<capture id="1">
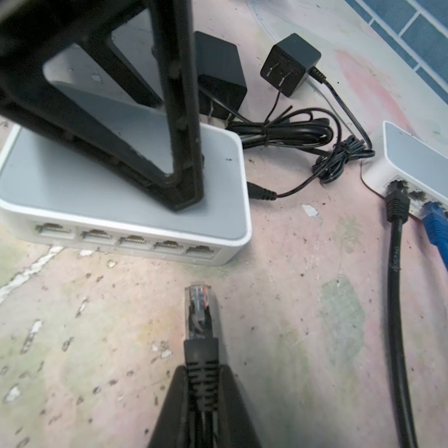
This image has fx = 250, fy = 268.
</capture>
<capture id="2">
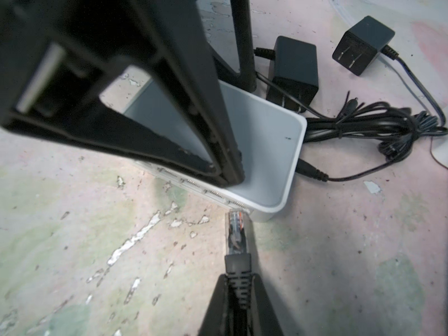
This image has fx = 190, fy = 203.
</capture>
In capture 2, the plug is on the right.
